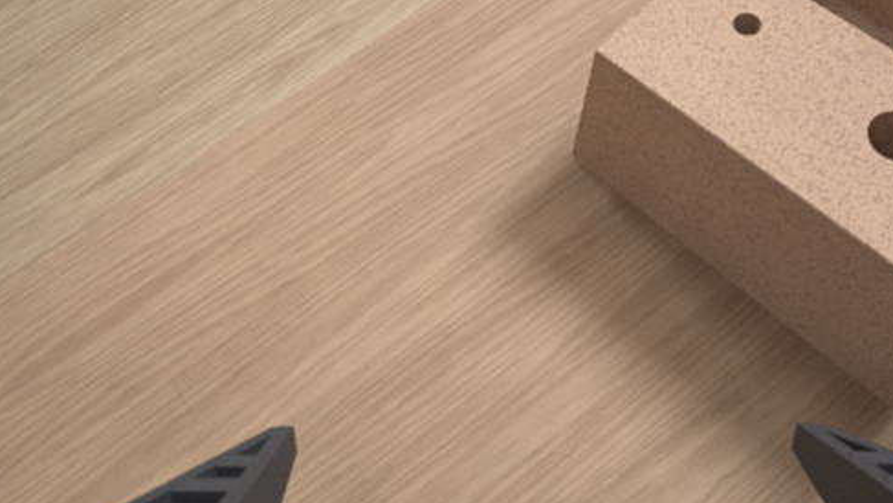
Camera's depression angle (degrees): 69°
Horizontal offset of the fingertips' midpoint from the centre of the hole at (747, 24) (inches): 5.7 inches
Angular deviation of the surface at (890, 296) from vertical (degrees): 0°
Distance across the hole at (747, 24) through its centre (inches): 0.3 inches
